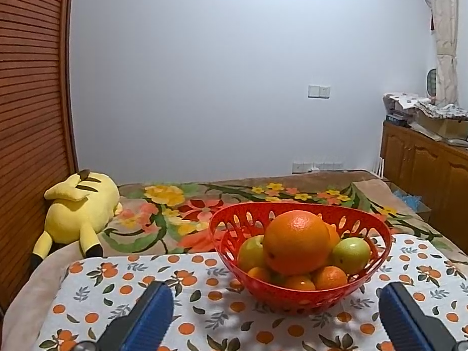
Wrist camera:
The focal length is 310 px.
> What distance is the red perforated basket from the camera at?
[A] 28.8 cm
[B] 47.4 cm
[C] 17.4 cm
[D] 10.6 cm
B
> open gripper how much for the large orange at (298, 237)?
[A] 15.4 cm
[B] 8.0 cm
B
> Which is further into the scene, the yellow plush toy or the large orange at (298, 237)?
[A] the yellow plush toy
[B] the large orange
A
